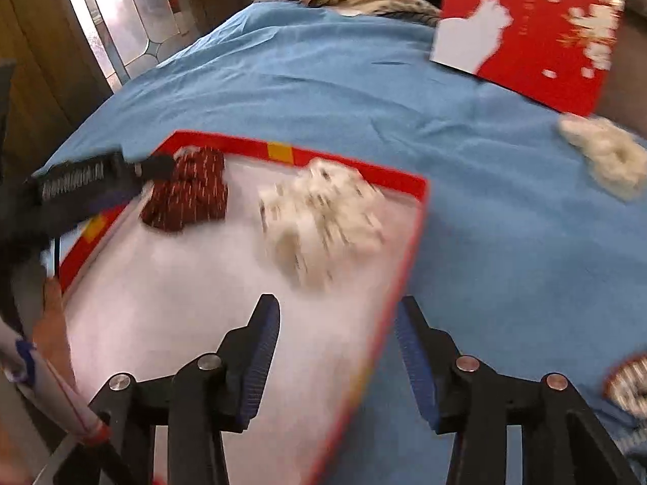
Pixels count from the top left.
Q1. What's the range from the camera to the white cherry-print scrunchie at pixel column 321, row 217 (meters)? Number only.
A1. 0.187

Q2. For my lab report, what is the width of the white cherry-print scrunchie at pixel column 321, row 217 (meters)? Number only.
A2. 0.083

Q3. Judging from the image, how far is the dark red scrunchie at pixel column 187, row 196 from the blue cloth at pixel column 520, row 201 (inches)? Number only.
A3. 10.6

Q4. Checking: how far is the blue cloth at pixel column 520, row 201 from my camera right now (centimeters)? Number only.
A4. 22.5

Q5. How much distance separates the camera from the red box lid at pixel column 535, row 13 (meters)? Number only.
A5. 0.260

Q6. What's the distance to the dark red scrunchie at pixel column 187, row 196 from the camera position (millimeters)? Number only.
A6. 227

